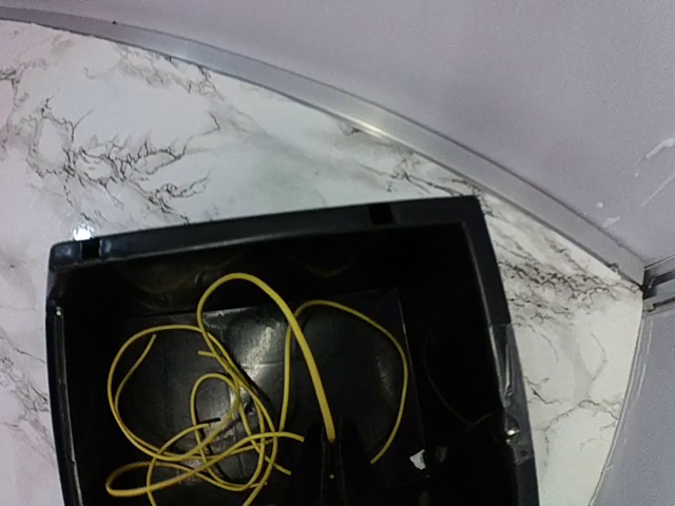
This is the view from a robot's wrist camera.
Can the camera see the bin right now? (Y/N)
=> Y
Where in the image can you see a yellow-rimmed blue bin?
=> No yellow-rimmed blue bin in view, so I can't say.
